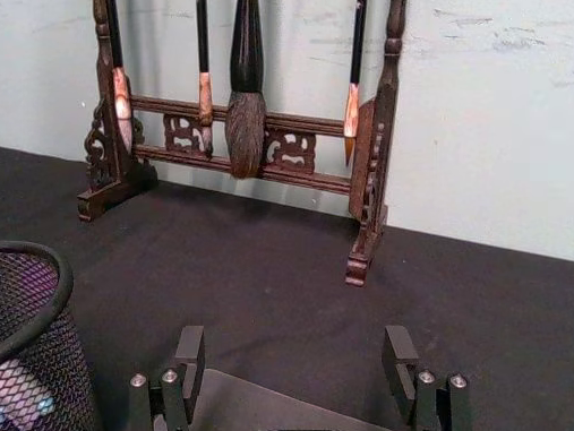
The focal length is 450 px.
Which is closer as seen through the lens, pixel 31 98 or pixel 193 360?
pixel 193 360

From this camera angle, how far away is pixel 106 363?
0.828 feet

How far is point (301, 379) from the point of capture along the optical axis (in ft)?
0.807

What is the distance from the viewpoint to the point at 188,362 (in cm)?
14.8

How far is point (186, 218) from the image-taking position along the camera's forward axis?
1.344 ft

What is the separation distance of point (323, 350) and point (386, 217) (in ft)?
0.562

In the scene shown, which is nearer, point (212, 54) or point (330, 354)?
point (330, 354)

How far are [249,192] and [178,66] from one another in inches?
5.66

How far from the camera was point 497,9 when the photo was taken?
1.010ft

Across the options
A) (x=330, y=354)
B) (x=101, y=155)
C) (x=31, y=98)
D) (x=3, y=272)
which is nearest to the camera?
(x=3, y=272)

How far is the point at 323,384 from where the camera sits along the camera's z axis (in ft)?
0.800

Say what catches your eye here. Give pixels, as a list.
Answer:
- mesh (33, 348)

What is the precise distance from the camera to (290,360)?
0.847ft

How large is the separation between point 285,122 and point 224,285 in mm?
132

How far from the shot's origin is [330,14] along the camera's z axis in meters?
0.353

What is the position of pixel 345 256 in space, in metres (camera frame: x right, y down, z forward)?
(0.047, 0.032, 0.359)

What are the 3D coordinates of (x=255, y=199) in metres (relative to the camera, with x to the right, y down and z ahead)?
(-0.032, -0.016, 0.449)

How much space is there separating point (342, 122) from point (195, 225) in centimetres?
16.2
